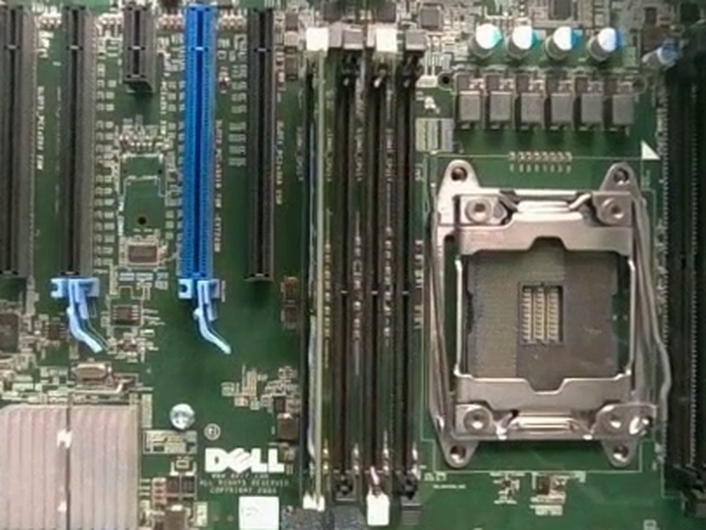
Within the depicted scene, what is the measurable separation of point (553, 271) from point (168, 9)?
0.525 ft

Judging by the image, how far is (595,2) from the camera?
0.248m

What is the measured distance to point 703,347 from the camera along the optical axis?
245 mm

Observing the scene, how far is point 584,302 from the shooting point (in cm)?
24.2

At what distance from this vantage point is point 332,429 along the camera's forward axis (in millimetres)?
231

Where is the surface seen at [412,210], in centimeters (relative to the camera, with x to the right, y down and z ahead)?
(2.0, -1.9, 23.6)

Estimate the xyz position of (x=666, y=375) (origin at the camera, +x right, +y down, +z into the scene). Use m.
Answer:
(0.105, 0.037, 0.240)

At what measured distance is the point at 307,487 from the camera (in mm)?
227

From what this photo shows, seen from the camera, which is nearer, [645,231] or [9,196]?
[9,196]

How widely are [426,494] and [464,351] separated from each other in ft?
0.167

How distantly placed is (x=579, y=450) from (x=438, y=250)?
8.6 cm

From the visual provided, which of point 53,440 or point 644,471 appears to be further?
point 644,471

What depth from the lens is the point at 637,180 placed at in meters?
0.248

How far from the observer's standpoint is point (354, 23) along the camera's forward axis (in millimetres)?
239

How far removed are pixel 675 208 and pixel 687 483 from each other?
0.305ft

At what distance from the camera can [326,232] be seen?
0.235 m

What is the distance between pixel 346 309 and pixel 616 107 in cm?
11.4

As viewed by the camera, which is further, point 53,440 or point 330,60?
point 330,60

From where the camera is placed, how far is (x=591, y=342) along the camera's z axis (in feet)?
0.793

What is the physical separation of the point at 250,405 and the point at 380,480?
0.165 ft

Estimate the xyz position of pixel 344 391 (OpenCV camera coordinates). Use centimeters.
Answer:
(-0.3, 4.3, 23.2)
